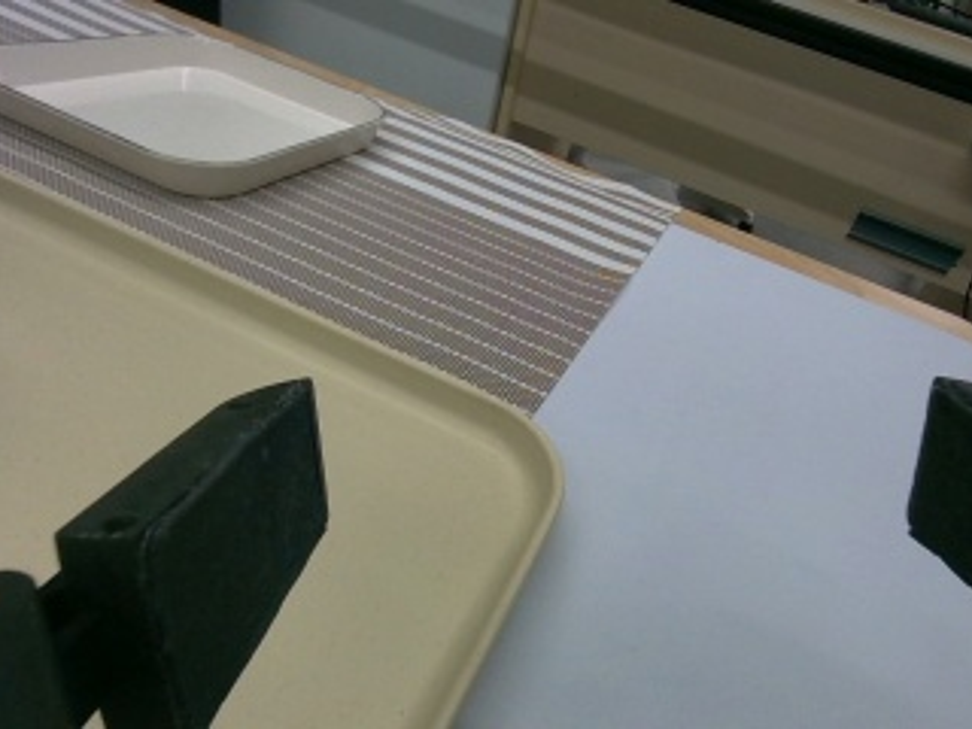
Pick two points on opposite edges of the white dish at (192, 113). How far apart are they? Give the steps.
Actual span ≈ 15.6 cm
Opposite edges: (12, 46), (322, 162)
Span in pixels = √((322 − 12)² + (162 − 46)²) = 331 px
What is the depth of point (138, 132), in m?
0.313
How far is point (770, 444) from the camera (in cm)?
24.7
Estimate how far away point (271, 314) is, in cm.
21.6
